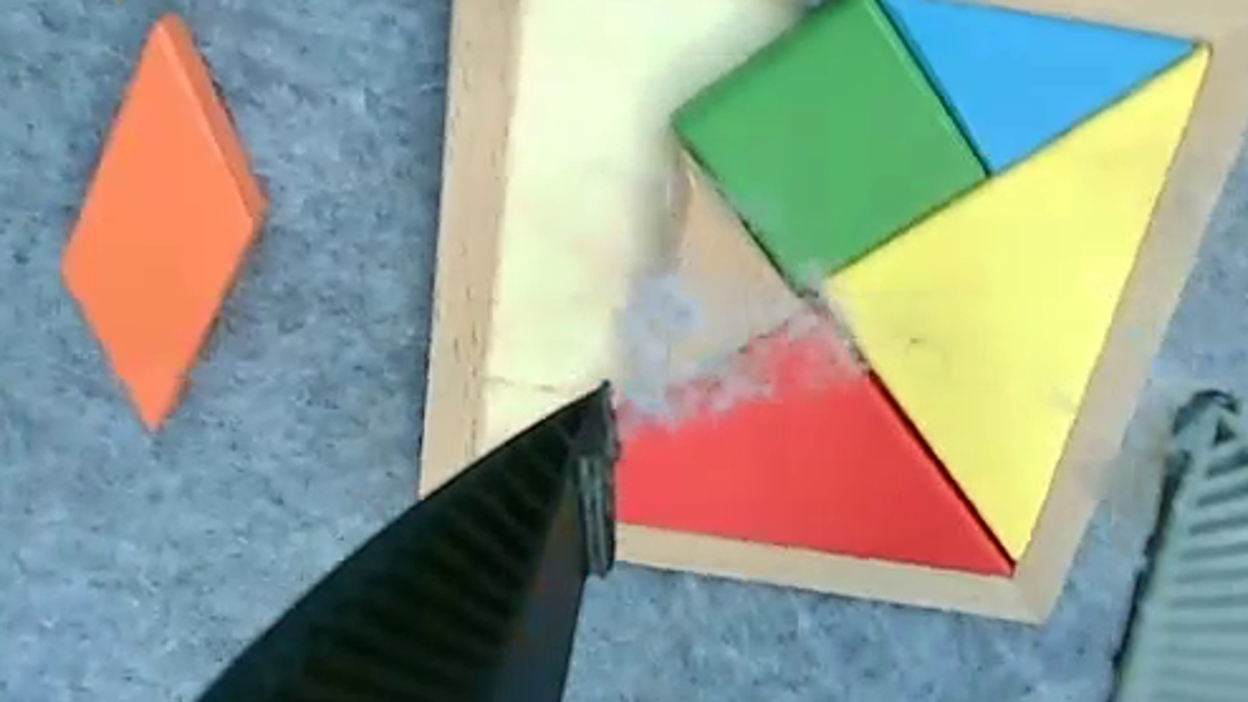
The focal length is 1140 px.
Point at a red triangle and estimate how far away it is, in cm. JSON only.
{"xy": [794, 453], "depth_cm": 19.6}
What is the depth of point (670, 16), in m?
0.172
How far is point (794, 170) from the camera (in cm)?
17.4
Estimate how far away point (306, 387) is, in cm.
20.3
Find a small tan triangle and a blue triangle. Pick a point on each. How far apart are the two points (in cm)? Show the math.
Small tan triangle: pixel (713, 294), depth ≈ 18.8 cm
Blue triangle: pixel (1024, 79), depth ≈ 16.8 cm
Difference in the image plane ≈ 5.5 cm
Depth difference = 18.8 - 16.8 = 2.0 cm
Distance = √(difference in the image plane² + depth difference²) = √(5.5² + 2.0²) = 5.9 cm
